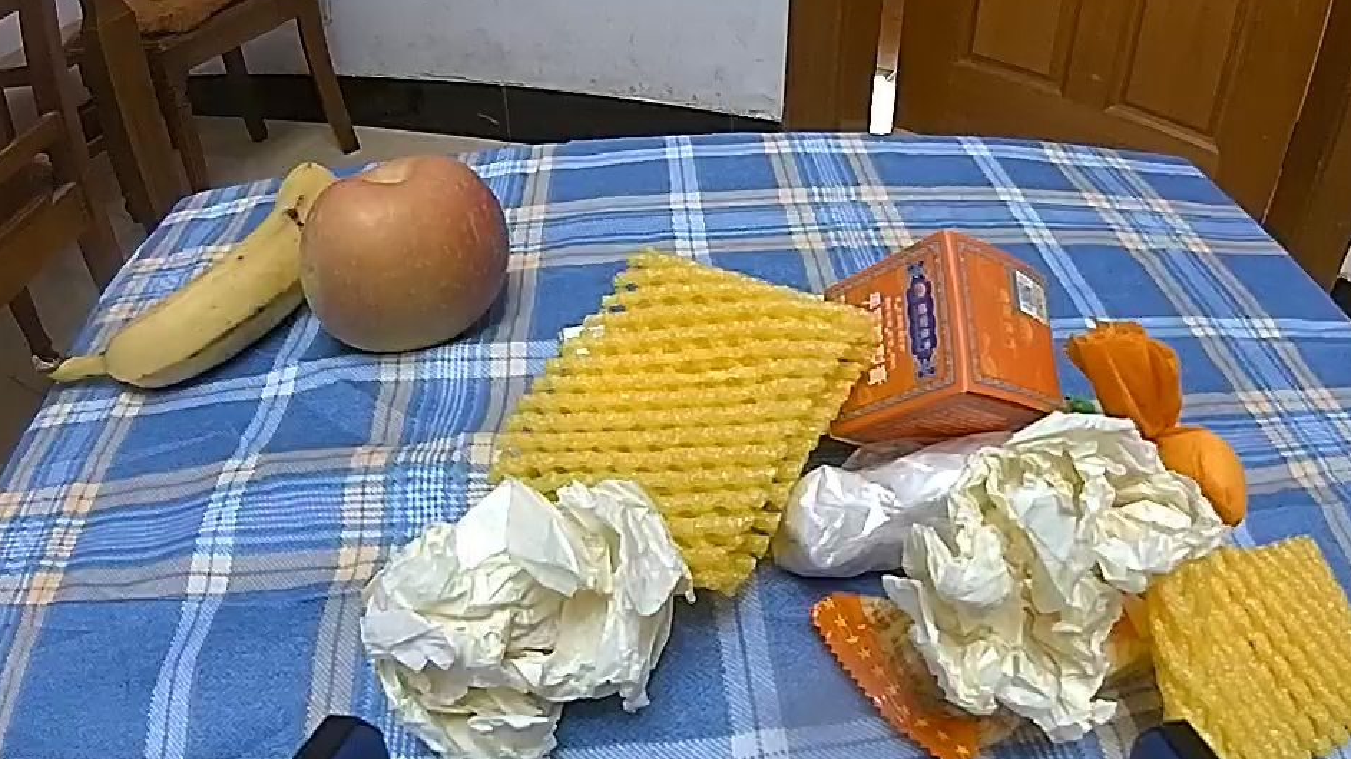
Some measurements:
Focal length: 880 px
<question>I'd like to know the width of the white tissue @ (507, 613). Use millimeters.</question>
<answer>44 millimetres</answer>
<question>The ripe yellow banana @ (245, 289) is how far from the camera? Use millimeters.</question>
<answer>270 millimetres</answer>
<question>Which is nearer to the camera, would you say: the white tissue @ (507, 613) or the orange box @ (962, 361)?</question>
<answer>the white tissue</answer>
